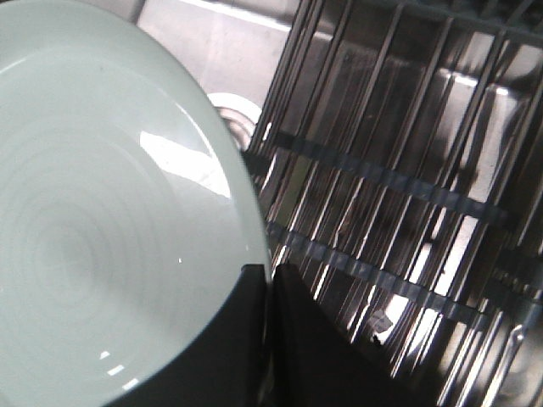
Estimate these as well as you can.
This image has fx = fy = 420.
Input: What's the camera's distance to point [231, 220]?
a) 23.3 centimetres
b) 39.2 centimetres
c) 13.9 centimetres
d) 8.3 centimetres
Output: c
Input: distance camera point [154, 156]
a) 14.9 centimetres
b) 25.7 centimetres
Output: a
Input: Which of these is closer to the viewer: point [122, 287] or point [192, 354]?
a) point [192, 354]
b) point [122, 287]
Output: a
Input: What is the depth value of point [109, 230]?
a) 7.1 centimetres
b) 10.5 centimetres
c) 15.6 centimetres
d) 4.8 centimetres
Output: c
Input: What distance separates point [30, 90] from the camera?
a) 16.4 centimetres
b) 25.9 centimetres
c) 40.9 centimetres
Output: a
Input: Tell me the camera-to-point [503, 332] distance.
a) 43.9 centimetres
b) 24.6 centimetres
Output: b
